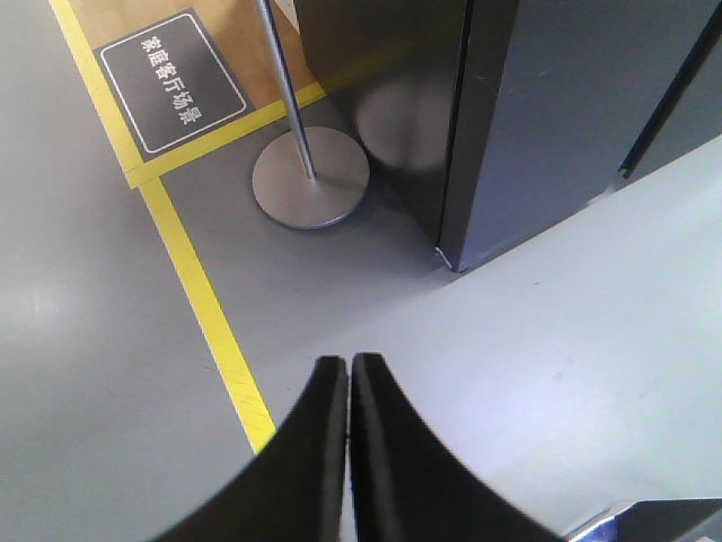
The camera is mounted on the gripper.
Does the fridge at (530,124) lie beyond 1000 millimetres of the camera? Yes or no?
no
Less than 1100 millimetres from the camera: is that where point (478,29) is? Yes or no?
yes
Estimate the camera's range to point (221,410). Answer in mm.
Point (221,410) lies at roughly 1106 millimetres from the camera.
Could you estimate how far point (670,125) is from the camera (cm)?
The camera sees point (670,125) at a depth of 105 centimetres.
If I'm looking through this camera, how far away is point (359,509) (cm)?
The camera sees point (359,509) at a depth of 10 centimetres.
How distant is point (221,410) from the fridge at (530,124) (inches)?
The fridge at (530,124) and point (221,410) are 31 inches apart.
